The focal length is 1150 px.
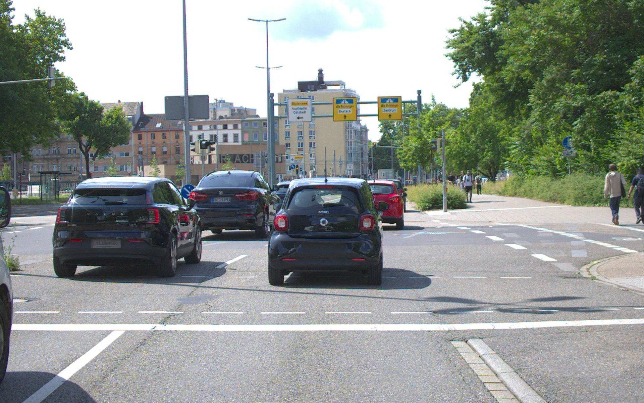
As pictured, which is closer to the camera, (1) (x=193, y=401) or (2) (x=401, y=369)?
(1) (x=193, y=401)

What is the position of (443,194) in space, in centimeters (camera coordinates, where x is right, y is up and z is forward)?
(567, 14, 5255)

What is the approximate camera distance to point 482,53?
70.8 meters

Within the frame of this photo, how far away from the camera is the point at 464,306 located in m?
14.0

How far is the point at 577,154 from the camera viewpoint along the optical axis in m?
54.5

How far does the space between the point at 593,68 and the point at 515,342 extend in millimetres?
41178

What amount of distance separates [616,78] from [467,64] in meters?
21.3

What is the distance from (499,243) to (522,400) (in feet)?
57.4

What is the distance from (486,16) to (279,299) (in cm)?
5762

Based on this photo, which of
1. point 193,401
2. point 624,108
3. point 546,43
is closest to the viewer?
point 193,401

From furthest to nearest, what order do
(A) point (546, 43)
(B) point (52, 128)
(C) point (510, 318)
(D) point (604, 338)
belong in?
1. (B) point (52, 128)
2. (A) point (546, 43)
3. (C) point (510, 318)
4. (D) point (604, 338)

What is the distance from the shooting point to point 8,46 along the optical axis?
76.9m

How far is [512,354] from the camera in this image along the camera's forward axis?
10062mm

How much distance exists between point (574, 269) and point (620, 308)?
19.5 feet

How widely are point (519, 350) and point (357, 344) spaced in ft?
4.94

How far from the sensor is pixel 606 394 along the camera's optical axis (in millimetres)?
8107

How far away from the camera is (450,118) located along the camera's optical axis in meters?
62.0

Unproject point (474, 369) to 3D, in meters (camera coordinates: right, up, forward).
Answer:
(1.27, -1.41, 9.44)

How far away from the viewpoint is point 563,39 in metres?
52.1

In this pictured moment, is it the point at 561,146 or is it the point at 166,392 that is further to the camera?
the point at 561,146

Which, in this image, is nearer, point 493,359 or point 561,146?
point 493,359

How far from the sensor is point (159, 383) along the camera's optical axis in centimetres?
873

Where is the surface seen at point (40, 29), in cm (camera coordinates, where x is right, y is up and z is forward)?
(-1892, 1132, 7791)
